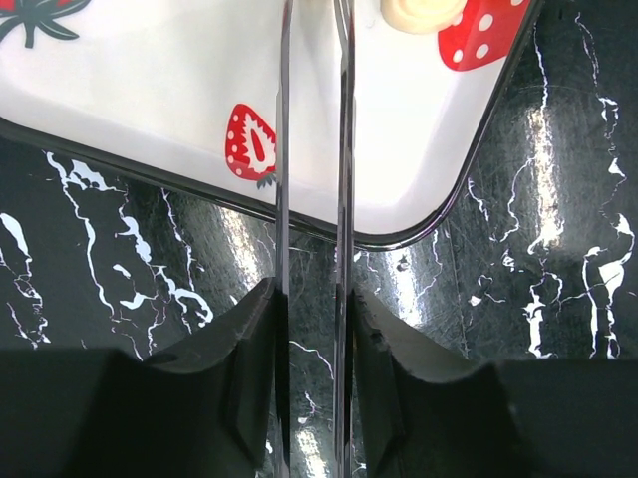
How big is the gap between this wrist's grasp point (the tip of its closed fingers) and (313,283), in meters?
0.08

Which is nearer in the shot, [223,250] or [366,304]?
[366,304]

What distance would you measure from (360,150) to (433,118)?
40mm

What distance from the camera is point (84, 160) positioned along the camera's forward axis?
7.70 inches

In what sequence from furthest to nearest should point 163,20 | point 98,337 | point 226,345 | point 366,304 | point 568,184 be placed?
1. point 98,337
2. point 568,184
3. point 163,20
4. point 366,304
5. point 226,345

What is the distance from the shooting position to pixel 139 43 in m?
0.19

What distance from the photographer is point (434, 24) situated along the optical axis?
18.4 cm

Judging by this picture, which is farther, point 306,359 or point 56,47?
point 306,359

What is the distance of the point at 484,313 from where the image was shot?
23.3 centimetres

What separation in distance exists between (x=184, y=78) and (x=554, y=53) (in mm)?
185

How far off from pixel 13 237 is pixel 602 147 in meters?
0.33

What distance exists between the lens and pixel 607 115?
20.0 centimetres

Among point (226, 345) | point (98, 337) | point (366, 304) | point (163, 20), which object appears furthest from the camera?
point (98, 337)

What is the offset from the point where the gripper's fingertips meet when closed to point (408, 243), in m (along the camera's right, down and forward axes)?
(0.048, -0.019, 0.055)

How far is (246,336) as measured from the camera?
0.09m

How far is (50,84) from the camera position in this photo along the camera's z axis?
195 millimetres

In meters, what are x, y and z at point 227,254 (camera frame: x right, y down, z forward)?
(-0.054, 0.007, 0.225)

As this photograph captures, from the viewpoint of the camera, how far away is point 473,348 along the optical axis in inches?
9.46

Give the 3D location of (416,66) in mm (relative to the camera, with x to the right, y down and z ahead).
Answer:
(47, -87, 190)

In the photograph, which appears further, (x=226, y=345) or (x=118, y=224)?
(x=118, y=224)

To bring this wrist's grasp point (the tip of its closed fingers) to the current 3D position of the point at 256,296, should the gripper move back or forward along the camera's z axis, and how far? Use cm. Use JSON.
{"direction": "back", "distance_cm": 2.7}

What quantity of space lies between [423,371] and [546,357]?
22.1cm

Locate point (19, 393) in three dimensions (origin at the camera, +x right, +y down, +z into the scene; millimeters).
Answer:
(-24, 12, 31)

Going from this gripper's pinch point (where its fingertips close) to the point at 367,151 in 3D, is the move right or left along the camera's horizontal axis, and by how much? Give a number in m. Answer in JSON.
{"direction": "right", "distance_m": 0.026}

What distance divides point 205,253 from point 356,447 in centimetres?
16.5

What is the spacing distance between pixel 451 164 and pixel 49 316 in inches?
9.96

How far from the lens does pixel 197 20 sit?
7.35 inches
